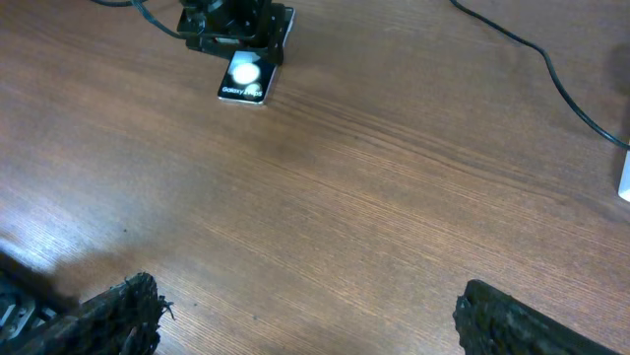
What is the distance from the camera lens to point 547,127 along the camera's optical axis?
354 mm

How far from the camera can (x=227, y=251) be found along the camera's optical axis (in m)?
0.369

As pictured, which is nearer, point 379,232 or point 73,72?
point 379,232

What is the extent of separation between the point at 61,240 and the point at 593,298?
602mm

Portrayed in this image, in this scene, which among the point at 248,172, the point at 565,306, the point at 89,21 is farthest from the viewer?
the point at 89,21

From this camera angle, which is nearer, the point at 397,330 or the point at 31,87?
the point at 397,330

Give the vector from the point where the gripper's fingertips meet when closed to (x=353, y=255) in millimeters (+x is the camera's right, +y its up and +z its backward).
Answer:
(45, -50, -249)

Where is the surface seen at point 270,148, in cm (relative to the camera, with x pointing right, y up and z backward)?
(-5.3, 3.6, -40.6)

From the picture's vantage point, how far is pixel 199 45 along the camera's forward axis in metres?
0.392

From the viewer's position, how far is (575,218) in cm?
31.9

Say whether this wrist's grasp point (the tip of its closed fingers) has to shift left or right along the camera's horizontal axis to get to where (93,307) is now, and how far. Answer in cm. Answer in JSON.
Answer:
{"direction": "left", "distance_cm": 4.8}

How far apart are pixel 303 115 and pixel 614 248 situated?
1.159 ft

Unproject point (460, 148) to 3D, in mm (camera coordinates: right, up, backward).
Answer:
(169, 32, -363)

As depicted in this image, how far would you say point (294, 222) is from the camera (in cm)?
36.8

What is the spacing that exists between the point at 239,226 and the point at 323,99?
0.632 ft

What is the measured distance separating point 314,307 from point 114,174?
323 mm

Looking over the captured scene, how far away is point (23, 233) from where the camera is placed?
42.8 centimetres

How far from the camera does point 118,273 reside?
383mm

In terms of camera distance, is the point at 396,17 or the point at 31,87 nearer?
the point at 396,17

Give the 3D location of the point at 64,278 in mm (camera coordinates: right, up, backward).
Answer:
(-309, -127, -394)

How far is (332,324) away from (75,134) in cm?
45.5

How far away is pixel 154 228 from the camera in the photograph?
0.396 meters

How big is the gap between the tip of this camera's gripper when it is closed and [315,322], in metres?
0.260

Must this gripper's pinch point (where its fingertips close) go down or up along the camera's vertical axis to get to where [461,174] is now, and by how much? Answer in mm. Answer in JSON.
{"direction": "up", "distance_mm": 38}

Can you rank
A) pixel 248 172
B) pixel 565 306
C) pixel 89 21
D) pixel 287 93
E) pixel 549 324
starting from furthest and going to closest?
pixel 89 21 > pixel 287 93 > pixel 248 172 > pixel 565 306 > pixel 549 324

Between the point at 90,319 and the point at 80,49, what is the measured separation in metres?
0.630

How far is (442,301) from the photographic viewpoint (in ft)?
1.032
